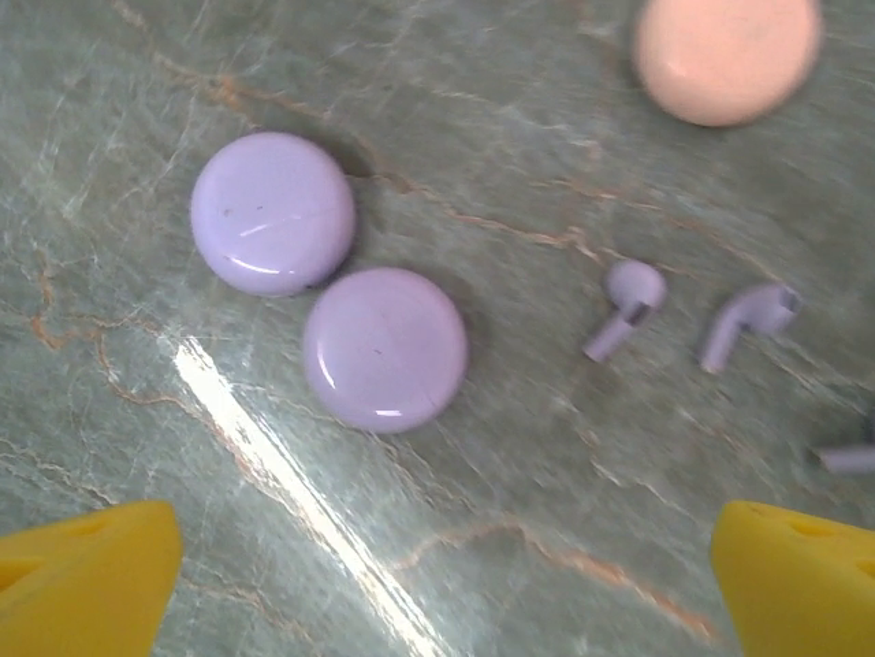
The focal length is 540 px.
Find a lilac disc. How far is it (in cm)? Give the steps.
Position in the image: (271, 199)
Edges: (192, 214), (354, 214)
Size in pixels = 354 − 192 = 162 px
True size ≈ 4.8 cm
Depth = focal length × true size / size in pixels = 540 × 4.8 / 162 = 16.0 cm
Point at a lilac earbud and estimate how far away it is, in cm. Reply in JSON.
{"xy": [763, 308], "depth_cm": 15.7}
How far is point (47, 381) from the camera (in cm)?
17.9
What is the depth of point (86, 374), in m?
0.18
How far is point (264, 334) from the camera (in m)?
0.17
